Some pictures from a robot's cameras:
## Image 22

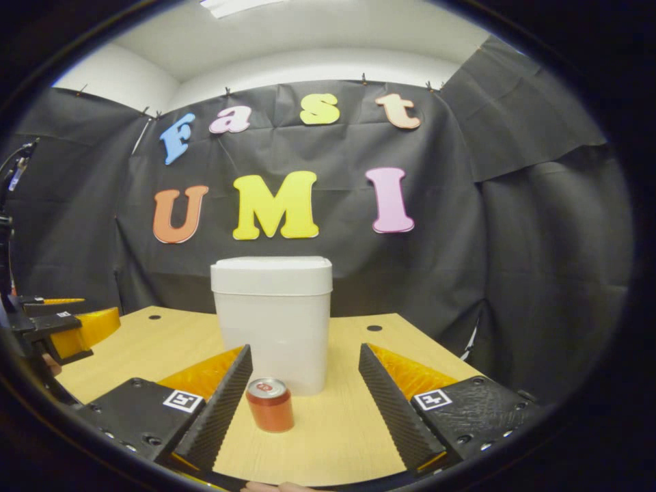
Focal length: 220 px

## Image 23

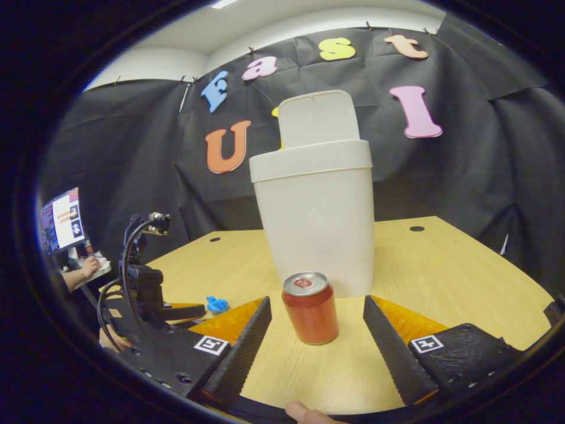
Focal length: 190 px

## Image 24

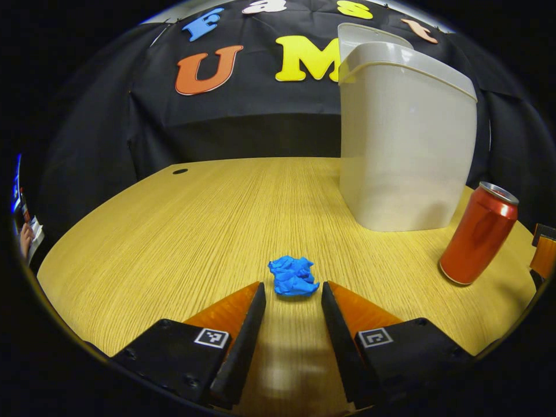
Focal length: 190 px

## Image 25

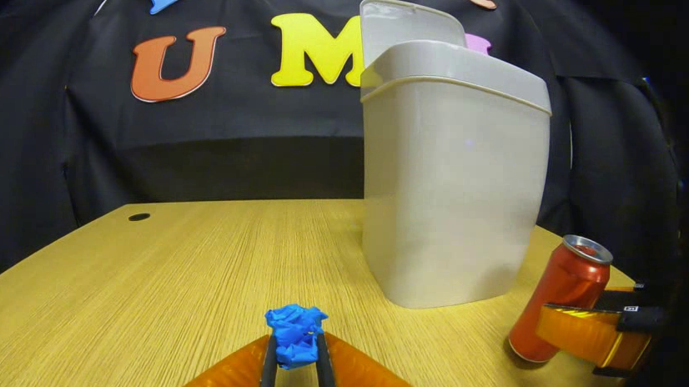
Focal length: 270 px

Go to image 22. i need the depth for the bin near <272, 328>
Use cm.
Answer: 30.6 centimeters
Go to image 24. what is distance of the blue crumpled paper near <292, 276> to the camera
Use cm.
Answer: 13.2 centimeters
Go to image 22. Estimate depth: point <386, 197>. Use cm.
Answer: 80.6 centimeters
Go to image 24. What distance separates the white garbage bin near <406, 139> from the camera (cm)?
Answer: 14.9 centimeters
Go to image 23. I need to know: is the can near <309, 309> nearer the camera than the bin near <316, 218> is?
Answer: yes
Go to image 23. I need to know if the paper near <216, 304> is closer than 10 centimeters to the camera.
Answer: no
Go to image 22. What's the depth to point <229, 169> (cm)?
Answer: 83.6 centimeters
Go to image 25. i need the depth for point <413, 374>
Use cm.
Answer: 14.5 centimeters
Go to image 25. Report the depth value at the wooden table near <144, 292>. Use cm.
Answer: 20.2 centimeters
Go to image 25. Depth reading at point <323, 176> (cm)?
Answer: 64.0 centimeters
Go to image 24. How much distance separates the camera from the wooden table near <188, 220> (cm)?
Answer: 25.6 centimeters
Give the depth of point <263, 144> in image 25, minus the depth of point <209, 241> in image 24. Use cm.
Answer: 39.5 centimeters
